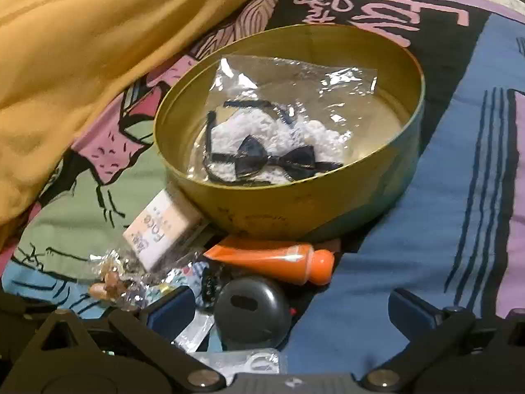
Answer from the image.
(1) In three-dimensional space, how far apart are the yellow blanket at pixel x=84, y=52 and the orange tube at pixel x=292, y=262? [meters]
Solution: Around 0.489 meters.
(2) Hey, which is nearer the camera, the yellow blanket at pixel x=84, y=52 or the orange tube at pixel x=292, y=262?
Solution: The orange tube.
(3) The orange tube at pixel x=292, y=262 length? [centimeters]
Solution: Around 10.1 centimeters.
